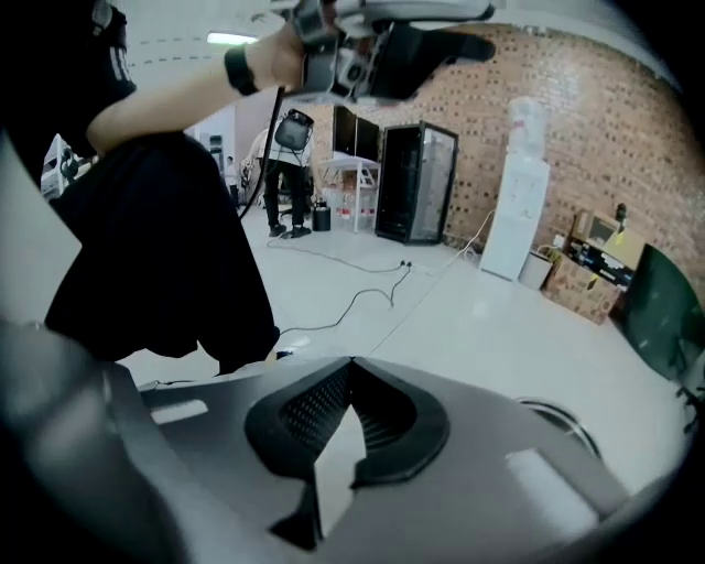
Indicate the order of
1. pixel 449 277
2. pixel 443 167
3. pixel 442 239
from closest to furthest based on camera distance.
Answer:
pixel 449 277 < pixel 443 167 < pixel 442 239

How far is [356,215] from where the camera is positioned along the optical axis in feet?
5.602

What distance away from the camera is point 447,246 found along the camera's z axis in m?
1.565

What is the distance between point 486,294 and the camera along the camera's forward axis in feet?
2.641

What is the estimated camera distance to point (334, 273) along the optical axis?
3.147 ft

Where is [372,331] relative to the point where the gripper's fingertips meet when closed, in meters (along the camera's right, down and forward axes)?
(0.080, 0.151, 0.480)

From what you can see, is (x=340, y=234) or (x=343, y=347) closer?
(x=343, y=347)

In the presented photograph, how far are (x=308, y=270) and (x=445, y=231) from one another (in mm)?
1404

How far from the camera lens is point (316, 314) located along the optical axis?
651 millimetres

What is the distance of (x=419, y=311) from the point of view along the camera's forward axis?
687 millimetres

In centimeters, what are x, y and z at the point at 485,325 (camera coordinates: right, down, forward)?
(57.6, 21.9, 59.5)

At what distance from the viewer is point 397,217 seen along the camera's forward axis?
151.5 centimetres

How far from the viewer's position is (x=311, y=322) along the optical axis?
611mm

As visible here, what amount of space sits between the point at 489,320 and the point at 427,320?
12.65 inches

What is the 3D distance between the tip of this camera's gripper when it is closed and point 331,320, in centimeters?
54.0

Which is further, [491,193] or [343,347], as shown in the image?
[491,193]

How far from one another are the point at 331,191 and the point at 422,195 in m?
1.021

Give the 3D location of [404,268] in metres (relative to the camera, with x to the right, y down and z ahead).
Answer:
(0.340, -0.046, 1.059)

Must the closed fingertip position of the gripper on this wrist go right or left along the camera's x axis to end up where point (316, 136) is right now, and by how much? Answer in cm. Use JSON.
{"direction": "left", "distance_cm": 60.3}

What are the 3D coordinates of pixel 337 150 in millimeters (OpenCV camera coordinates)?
(-135, -1098, 1254)

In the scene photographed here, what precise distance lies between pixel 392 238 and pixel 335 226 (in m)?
0.686

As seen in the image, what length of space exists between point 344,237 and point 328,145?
1.786m

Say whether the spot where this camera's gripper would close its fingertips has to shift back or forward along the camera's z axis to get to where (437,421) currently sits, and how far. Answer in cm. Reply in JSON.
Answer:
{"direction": "back", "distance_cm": 5.9}

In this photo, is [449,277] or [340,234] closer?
[449,277]

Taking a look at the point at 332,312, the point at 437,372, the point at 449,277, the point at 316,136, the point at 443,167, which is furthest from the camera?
the point at 316,136

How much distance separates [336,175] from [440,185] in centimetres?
140.7

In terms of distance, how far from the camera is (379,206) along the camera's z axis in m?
1.563
